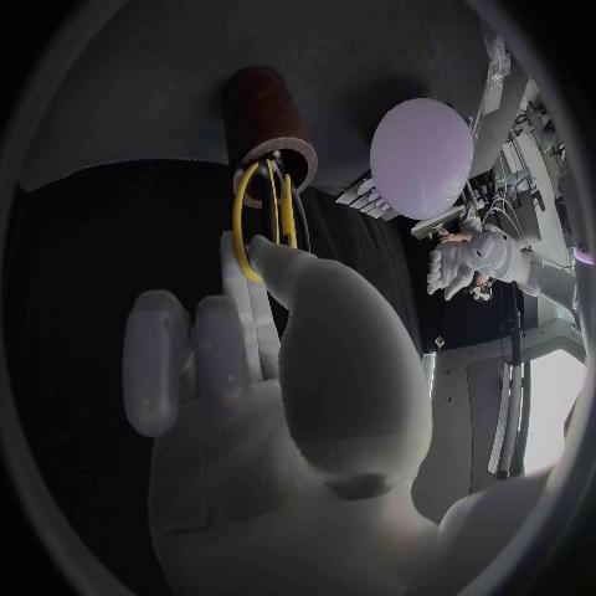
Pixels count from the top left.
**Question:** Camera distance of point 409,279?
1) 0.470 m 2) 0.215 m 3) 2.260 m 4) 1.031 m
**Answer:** 3)

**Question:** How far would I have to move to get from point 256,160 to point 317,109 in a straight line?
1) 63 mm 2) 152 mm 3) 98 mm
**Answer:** 2)

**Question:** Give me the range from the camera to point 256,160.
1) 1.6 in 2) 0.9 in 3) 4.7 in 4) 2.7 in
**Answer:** 3)

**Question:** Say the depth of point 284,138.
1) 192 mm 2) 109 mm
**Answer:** 2)

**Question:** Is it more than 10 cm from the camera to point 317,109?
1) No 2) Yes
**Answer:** 2)

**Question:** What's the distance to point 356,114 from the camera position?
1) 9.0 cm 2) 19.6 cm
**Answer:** 2)

